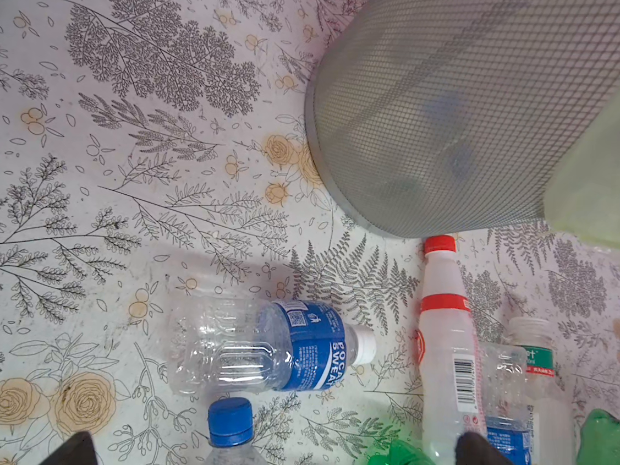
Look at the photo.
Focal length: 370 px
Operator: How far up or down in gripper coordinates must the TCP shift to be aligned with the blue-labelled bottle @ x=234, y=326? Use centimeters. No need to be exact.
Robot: Move 10 cm down.
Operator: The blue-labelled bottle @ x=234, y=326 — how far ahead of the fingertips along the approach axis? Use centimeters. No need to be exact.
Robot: Something like 18 cm.
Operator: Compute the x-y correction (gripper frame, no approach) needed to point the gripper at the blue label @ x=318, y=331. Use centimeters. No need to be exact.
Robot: It's 3 cm right and 9 cm down in the gripper's frame.
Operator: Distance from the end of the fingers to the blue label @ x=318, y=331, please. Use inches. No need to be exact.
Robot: 7 in, roughly.
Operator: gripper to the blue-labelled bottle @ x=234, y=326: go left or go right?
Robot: left
